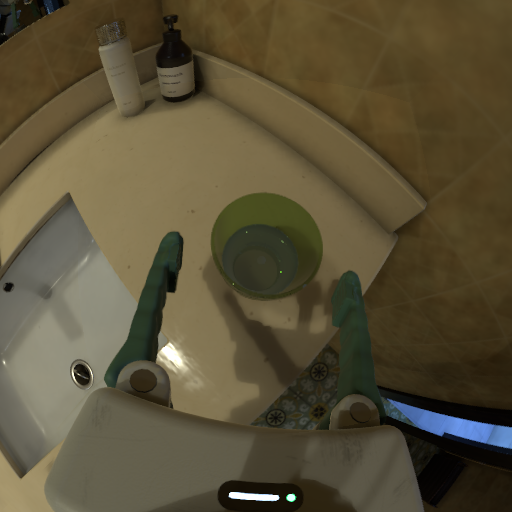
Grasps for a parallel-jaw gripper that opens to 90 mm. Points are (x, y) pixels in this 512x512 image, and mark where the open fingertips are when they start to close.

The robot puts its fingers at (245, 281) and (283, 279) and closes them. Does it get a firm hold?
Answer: No

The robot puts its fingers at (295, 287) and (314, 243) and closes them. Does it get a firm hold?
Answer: No

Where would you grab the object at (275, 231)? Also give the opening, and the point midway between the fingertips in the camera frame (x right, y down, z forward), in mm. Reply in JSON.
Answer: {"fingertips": [[209, 281], [315, 279]], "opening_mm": 90, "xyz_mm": [7, 20, 187]}

